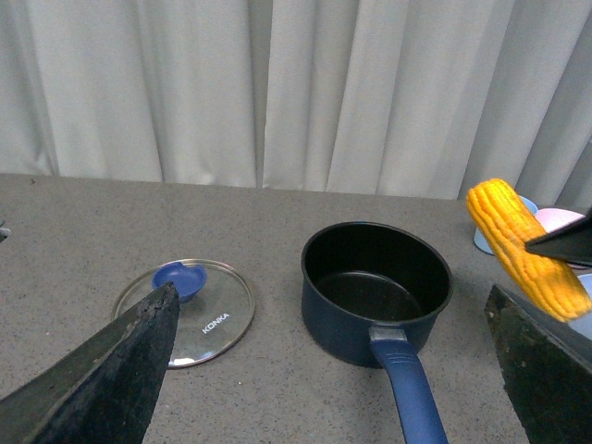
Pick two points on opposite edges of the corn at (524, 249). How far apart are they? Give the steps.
Actual size: about 13.8 cm
Edges: (480, 183), (571, 318)
Size in pixels = sqrt((571 - 480)^2 + (318 - 183)^2) = 163 px
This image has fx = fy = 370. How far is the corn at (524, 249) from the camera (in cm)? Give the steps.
Distance from the camera = focal length * actual size / size in pixels = 370 * 13.8 / 163 = 31.3 cm
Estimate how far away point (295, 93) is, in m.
0.61
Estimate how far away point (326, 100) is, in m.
0.64
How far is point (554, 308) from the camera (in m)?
0.29
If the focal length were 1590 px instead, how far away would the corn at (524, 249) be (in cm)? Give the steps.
Distance from the camera = focal length * actual size / size in pixels = 1590 * 13.8 / 163 = 134.6 cm
